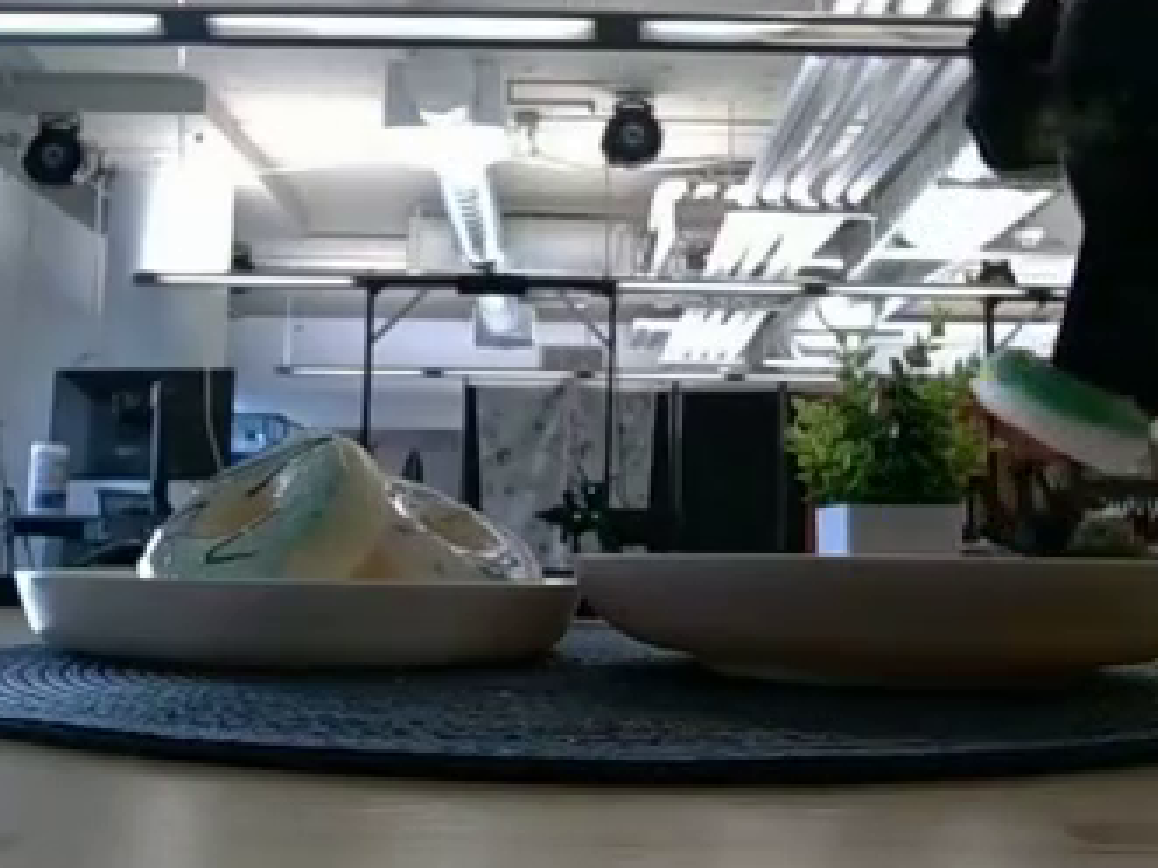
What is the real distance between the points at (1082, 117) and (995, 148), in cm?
3.4
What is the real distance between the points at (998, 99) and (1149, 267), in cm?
8.0
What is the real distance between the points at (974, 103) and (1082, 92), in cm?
6.4
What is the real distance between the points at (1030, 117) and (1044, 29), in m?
0.033
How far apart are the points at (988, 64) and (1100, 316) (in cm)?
9.8
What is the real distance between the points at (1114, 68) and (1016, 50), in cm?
7.4
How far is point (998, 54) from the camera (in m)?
0.351
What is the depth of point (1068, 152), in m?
0.317
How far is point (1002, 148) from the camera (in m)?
0.393
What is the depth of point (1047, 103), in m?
0.358
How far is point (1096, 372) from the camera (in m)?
0.323
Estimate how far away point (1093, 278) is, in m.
0.324
